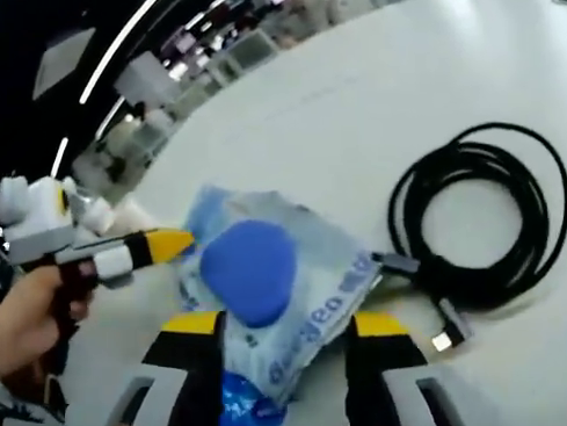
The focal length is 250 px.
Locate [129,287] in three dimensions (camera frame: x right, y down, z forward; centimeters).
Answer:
(-23.5, 11.6, 30.9)

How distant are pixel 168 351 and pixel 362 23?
0.80 meters

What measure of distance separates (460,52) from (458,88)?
105 mm

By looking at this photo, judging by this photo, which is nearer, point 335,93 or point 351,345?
point 351,345

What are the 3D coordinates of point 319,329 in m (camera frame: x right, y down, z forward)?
(0.018, 0.057, 0.111)

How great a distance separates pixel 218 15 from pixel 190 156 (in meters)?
3.06

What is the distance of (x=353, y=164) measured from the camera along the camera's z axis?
0.667 feet

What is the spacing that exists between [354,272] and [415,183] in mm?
68

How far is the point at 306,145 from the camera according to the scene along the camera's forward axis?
0.864 feet

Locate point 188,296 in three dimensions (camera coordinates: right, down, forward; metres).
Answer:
(-0.087, 0.077, 0.204)

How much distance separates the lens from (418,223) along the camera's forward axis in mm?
125

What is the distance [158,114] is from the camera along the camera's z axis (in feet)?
8.76

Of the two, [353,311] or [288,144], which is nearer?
[353,311]

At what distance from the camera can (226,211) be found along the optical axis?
24.3cm

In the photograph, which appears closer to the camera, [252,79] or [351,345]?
[351,345]

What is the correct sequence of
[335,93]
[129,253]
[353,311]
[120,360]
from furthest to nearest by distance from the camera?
[335,93]
[120,360]
[129,253]
[353,311]

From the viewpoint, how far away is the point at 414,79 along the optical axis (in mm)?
226

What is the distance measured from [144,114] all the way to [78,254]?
3.16m

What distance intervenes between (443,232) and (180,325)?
0.475 ft

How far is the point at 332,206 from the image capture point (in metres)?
0.19

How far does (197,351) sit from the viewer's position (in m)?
0.07

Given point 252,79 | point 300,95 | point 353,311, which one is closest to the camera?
point 353,311

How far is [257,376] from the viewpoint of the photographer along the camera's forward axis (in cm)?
11.5
